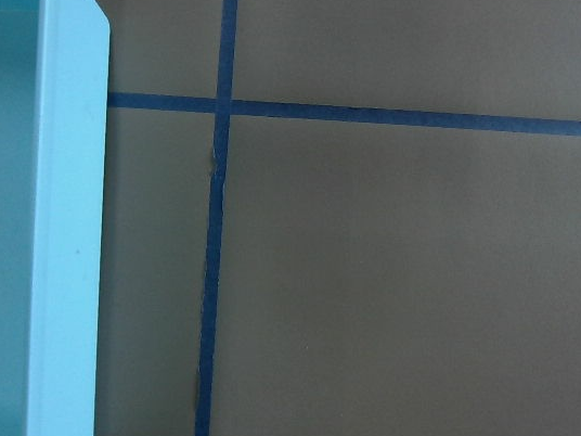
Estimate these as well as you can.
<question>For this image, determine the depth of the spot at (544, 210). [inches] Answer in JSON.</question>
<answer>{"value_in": 13.5}</answer>
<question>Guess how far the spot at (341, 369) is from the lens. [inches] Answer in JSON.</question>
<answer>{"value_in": 13.6}</answer>
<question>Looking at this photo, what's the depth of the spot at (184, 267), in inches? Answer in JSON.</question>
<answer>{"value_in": 13.7}</answer>
